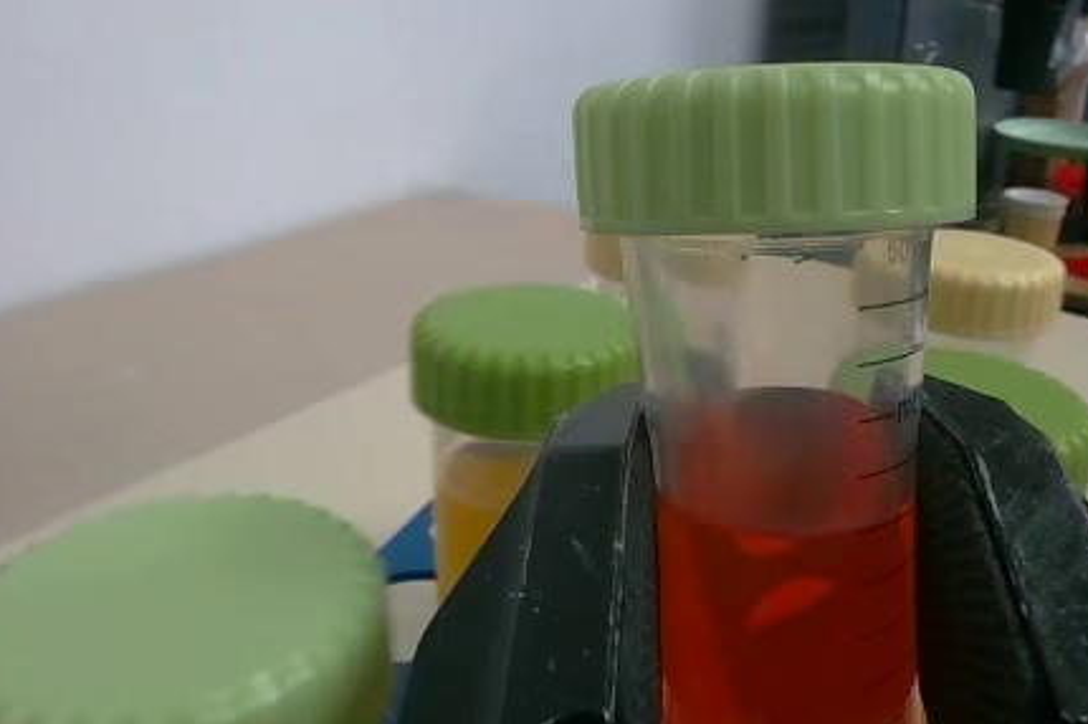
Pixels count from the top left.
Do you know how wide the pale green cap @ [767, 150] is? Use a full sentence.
To fit around the pale green cap @ [767, 150], the fingers should spread 1.2 cm.
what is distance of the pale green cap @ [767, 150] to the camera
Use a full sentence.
The estimated depth of the pale green cap @ [767, 150] from the camera is 7.0 cm.
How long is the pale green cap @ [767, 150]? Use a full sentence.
Taking its longest dimension, the pale green cap @ [767, 150] measures about 3.1 cm.
